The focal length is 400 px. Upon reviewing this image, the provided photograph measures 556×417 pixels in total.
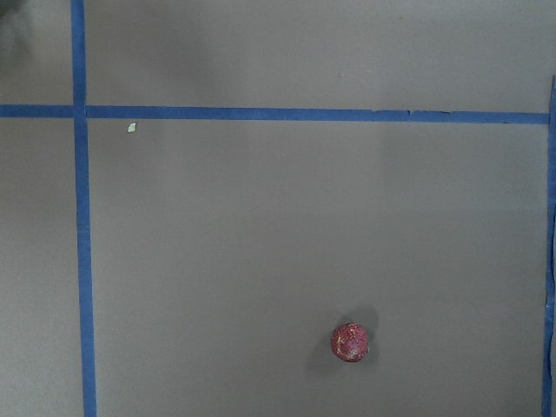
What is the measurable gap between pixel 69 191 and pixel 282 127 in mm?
173

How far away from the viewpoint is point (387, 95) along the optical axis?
13.27 inches

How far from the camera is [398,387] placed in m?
0.351

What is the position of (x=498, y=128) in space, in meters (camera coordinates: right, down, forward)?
(0.191, -0.072, 0.350)

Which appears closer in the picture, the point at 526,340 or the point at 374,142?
the point at 374,142

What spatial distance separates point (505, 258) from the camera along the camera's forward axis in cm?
35.7

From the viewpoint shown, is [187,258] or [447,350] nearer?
[187,258]

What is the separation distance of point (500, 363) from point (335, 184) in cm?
22.1

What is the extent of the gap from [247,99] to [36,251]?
0.202m

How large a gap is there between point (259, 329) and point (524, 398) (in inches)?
9.95

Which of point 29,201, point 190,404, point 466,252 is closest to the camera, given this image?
point 29,201

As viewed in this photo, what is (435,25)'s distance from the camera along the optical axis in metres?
0.339

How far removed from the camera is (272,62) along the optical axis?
0.325 metres

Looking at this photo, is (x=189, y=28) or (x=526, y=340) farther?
(x=526, y=340)

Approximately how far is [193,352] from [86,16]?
27.5 cm

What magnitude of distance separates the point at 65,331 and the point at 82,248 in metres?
0.067

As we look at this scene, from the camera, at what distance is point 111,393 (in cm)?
32.3

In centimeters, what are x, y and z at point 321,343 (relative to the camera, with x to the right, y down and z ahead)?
(3.7, 11.2, 34.1)

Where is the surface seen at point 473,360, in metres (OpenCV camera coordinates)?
(0.173, 0.133, 0.358)

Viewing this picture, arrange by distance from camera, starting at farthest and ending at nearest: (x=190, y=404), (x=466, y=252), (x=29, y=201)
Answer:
1. (x=466, y=252)
2. (x=190, y=404)
3. (x=29, y=201)

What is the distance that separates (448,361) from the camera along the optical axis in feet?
1.166

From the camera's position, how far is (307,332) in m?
0.339

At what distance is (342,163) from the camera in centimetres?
33.6
